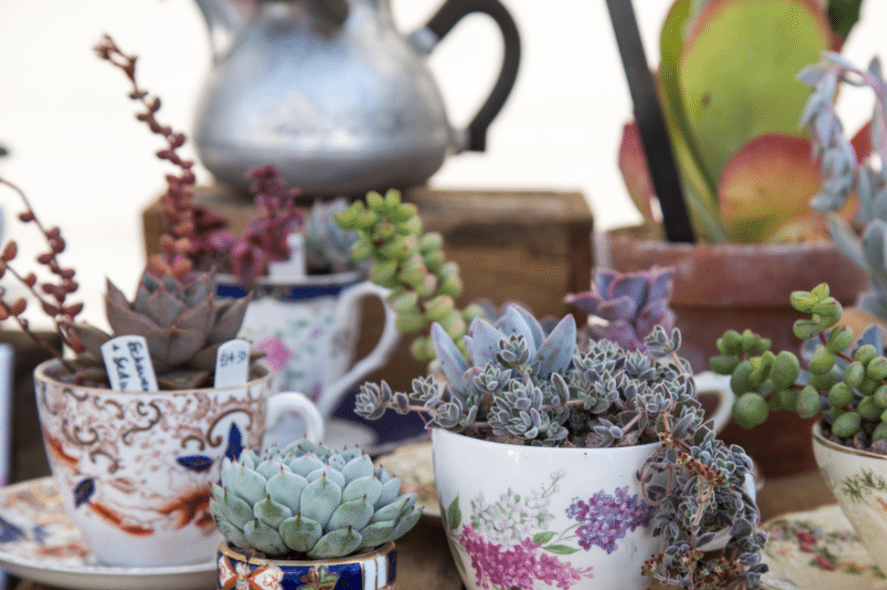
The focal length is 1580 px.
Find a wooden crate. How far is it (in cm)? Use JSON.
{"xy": [475, 238], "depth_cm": 82.6}
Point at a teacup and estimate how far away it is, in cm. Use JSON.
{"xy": [152, 460], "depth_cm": 54.1}
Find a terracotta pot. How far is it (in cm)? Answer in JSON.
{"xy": [740, 307], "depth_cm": 67.6}
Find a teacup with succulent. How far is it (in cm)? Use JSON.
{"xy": [581, 482], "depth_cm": 49.6}
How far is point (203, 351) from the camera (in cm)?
54.9
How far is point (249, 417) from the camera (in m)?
0.554
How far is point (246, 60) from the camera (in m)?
0.793
